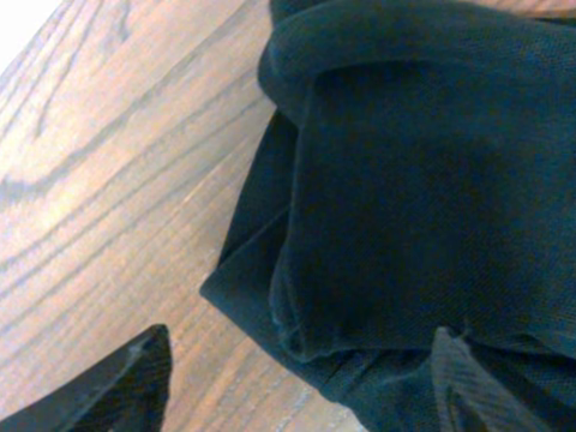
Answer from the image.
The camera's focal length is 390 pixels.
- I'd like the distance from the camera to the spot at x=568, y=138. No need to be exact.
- Roughly 121 millimetres.
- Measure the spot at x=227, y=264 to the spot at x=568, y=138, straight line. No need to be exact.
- That's roughly 126 millimetres.
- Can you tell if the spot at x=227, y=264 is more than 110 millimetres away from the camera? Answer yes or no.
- Yes.
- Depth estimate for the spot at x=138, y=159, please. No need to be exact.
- I'd estimate 196 millimetres.
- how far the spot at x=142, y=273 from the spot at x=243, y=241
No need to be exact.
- Roughly 59 millimetres.
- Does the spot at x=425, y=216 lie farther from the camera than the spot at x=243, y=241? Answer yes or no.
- No.
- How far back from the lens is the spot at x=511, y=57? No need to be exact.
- Maybe 122 millimetres.
